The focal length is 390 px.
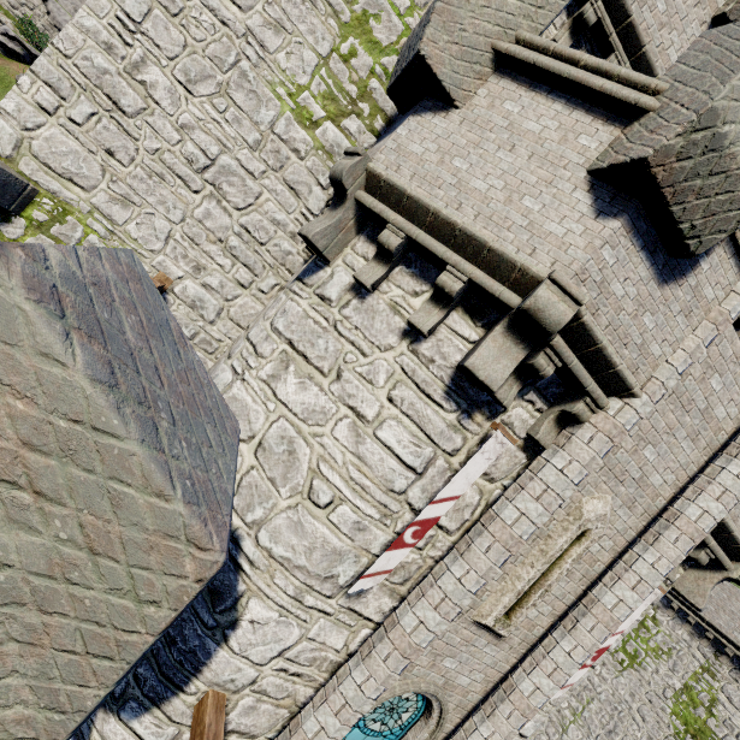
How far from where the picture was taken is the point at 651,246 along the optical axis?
4.39 meters

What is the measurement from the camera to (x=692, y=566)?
7264 mm

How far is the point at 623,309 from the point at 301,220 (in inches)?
206

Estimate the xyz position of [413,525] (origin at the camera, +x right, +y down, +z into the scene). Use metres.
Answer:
(0.55, 1.96, 4.84)

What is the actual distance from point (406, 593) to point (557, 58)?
7.40 metres

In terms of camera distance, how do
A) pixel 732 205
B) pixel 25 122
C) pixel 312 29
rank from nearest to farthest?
1. pixel 732 205
2. pixel 25 122
3. pixel 312 29

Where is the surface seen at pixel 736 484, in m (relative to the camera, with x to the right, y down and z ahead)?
(5.82, 1.81, 6.03)

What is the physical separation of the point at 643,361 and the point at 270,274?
19.5 ft

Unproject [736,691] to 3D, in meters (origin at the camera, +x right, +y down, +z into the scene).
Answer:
(19.23, 16.84, 19.83)

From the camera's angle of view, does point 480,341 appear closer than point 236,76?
Yes

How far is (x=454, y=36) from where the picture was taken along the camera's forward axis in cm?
490

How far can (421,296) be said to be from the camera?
5.20 m

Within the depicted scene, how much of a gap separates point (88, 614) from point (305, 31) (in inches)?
311

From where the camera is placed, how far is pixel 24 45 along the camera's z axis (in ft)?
74.3

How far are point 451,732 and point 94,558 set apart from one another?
8.06 meters

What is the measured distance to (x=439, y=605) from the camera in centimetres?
501

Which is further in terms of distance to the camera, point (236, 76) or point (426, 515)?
point (236, 76)

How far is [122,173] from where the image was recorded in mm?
6063

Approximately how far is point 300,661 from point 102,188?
7601 mm

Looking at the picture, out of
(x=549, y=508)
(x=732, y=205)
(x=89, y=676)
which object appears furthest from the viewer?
(x=549, y=508)

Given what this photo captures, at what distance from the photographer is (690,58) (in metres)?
4.36

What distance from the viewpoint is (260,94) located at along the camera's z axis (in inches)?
247

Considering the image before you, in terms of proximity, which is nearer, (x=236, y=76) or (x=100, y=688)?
(x=100, y=688)
